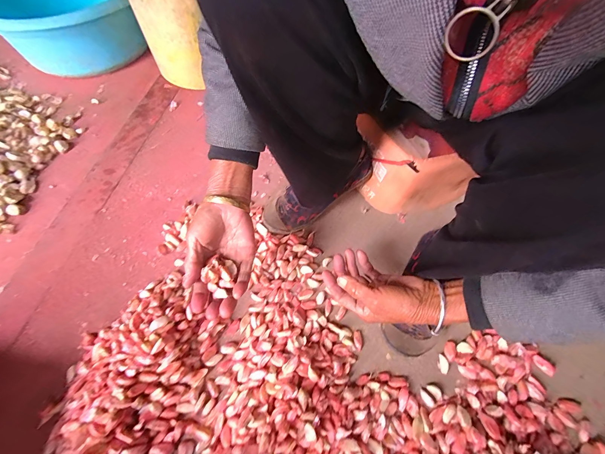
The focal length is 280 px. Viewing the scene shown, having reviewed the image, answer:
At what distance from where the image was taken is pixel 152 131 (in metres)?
0.632

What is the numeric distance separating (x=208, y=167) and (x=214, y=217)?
11.39 inches

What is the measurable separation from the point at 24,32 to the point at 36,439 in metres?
0.754

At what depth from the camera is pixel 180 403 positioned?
380 millimetres

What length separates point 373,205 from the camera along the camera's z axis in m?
0.556

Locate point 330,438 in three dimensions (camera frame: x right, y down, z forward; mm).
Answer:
(36, 273, 357)

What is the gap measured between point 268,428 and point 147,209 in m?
0.432

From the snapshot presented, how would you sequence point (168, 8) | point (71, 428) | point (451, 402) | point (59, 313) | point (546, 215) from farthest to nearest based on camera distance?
point (168, 8)
point (59, 313)
point (451, 402)
point (71, 428)
point (546, 215)

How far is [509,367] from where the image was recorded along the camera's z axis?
419 millimetres

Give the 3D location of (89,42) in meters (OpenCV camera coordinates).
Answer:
(-0.495, -0.427, 0.642)

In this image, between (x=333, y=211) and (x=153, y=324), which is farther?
(x=333, y=211)

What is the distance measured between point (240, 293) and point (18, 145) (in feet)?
2.089

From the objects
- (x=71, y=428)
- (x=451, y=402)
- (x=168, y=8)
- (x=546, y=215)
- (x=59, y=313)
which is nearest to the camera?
(x=546, y=215)

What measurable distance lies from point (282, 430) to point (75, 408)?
26.6cm

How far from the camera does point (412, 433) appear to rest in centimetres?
37.3

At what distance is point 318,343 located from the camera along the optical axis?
0.422 metres

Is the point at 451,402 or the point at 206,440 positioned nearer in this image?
the point at 206,440

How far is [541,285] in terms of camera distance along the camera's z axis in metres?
0.258

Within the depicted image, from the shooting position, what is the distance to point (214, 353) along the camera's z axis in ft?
1.373

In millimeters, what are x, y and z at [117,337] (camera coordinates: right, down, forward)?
(-259, 155, 387)

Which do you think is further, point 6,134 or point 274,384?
point 6,134

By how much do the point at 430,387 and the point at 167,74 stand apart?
2.822ft

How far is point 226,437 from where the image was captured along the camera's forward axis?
0.360 m
